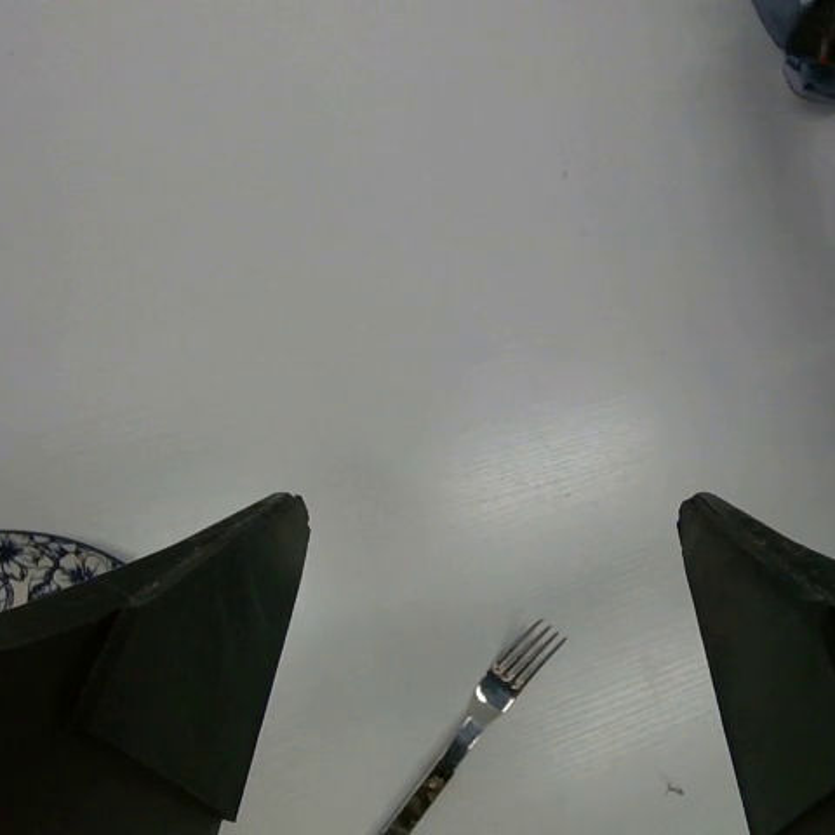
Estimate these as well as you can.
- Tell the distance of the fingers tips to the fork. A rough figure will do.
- Approximately 30 cm.
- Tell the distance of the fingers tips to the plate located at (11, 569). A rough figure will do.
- Approximately 34 cm.
